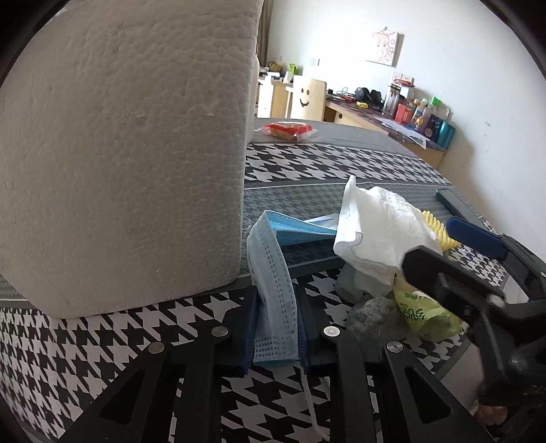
Can you tell how much farther the camera is from pixel (344, 75) than from pixel (313, 236)? Answer in metres. Round it. 1.17
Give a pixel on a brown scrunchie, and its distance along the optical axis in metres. not found
For this photo, is pixel (384, 333) or the table located at (341, 160) closer to the camera? pixel (384, 333)
